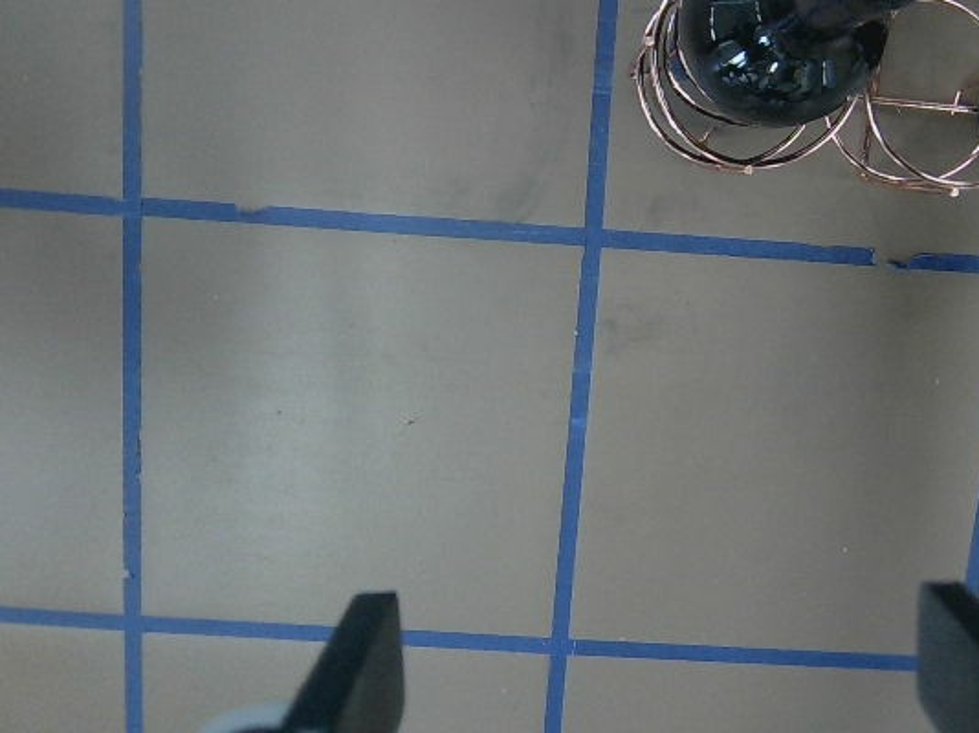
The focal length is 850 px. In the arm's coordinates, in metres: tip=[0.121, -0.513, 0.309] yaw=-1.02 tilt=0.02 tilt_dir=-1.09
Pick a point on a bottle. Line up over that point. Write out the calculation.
Bottle: pixel (789, 4)
Where the gripper would land: (603, 346)
Offset right in the picture ≈ 0.050 m
Offset up in the picture ≈ 0.133 m
Picture right, in the arm's axes = (cos(yaw), sin(yaw)) = (cos(-1.02), sin(-1.02)) = (0.523, -0.852)
Picture up, in the arm's axes = (-sin(yaw), cos(yaw)) = (0.852, 0.523)
Move = offset right × picture right + offset up × picture up = 0.050 × (0.523, -0.852) + 0.133 × (0.852, 0.523) = (0.139, 0.027) m
New position = tip + move = (0.121, -0.513) + (0.139, 0.027) = (0.260, -0.486) m
Length of the move = √(0.139² + 0.027²) = 0.142 m
Already lined up (within 0.02 m)? 0.142 ≥ 0.02, so no
